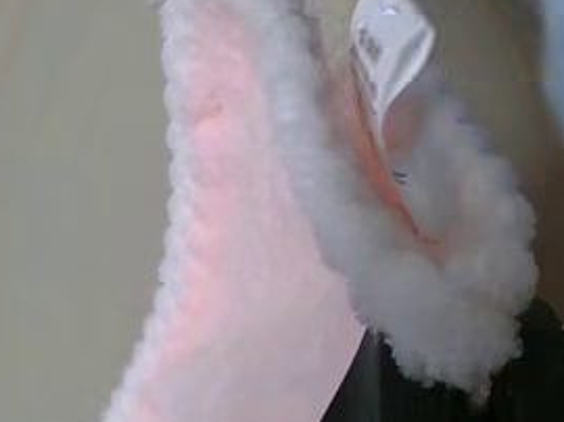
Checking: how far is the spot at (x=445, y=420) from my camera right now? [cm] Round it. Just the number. 6
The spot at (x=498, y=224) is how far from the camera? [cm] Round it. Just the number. 8
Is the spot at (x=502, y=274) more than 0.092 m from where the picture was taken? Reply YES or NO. NO
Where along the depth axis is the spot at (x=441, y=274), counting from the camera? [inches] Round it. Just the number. 3
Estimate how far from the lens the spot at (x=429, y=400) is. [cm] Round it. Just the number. 7
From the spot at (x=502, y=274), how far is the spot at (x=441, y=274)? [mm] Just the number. 6
